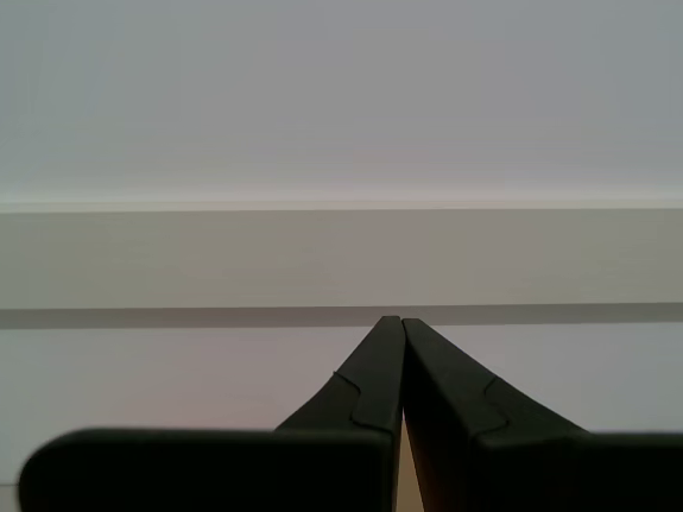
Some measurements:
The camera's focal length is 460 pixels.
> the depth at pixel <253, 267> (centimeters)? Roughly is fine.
Somewhere near 42 centimeters.
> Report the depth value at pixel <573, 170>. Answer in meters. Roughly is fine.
Roughly 0.38 meters from the viewpoint.
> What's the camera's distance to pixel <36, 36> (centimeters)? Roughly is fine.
About 37 centimeters.
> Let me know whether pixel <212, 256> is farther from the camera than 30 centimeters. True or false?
True.
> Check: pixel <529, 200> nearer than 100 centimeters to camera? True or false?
True.
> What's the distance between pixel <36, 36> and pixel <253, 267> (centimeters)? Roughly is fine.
Around 25 centimeters, point to point.
